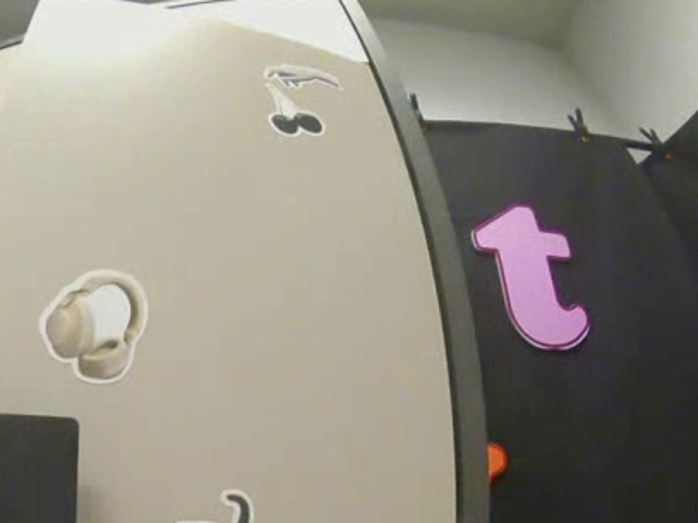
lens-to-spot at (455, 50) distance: 178.0 centimeters
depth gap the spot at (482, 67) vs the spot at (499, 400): 93.7 centimeters
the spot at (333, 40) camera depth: 46.5 centimeters
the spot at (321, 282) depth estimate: 30.0 centimeters
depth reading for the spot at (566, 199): 101.8 centimeters
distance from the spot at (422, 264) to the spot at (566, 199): 80.0 centimeters
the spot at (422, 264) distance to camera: 33.8 centimeters
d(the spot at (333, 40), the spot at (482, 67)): 144.1 centimeters
